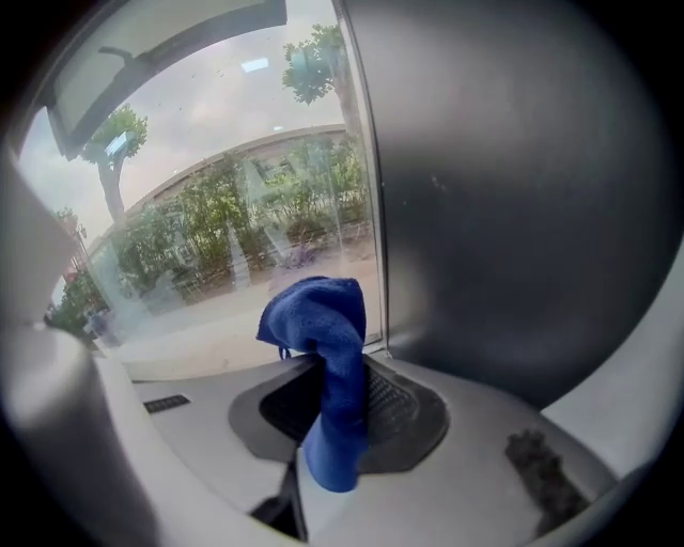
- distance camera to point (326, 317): 9.3 centimeters
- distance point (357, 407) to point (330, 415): 1.8 centimeters
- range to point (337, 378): 8.4 centimeters
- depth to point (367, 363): 8.7 centimeters
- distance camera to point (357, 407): 8.3 centimeters
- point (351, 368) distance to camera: 8.4 centimeters
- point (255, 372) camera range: 6.9 centimeters
